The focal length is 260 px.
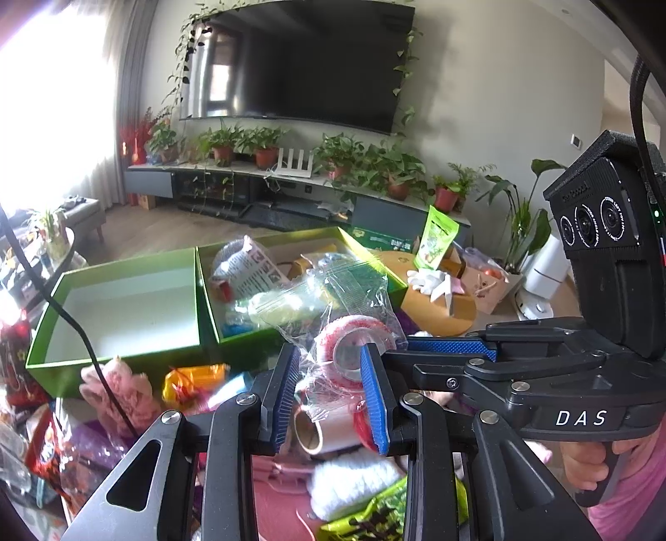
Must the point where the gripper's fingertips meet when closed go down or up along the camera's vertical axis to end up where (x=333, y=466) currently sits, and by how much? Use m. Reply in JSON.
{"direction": "down", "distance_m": 0.118}

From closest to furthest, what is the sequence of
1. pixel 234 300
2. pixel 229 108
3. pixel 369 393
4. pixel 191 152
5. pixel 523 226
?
pixel 369 393 → pixel 234 300 → pixel 523 226 → pixel 229 108 → pixel 191 152

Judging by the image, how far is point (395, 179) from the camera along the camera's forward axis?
122.7cm

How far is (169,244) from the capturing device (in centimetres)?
141.0

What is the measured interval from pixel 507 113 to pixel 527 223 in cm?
71.6

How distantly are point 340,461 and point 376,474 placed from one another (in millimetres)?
34

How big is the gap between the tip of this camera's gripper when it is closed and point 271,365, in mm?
174

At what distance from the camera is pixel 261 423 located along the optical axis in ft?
0.230

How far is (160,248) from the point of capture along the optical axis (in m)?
1.361

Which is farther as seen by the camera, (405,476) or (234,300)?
(234,300)

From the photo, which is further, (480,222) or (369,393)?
(480,222)

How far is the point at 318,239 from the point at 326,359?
390 mm

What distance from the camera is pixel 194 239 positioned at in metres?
1.474

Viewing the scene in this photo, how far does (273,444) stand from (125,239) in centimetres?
199.9

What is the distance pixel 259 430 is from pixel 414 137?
1.640 metres

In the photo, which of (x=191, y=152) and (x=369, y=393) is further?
(x=191, y=152)

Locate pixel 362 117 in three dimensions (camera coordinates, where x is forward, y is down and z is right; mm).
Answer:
(1275, -982, 181)

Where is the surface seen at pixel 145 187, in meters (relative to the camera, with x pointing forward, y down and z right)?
(1.626, -0.818, -1.562)

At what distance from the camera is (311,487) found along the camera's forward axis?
0.528 feet

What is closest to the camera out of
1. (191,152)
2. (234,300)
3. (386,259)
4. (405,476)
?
(405,476)

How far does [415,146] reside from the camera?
1339 mm

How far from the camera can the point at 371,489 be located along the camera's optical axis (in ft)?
0.490

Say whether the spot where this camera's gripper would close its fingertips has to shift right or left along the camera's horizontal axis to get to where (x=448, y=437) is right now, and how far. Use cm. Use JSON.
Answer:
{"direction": "right", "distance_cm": 3.3}

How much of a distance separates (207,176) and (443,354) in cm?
183.9

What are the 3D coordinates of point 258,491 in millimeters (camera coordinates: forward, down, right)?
(150, 166, -58)

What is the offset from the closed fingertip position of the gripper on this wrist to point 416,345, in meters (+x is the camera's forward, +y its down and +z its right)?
(0.001, -0.002, 0.046)

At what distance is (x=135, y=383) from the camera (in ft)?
0.604
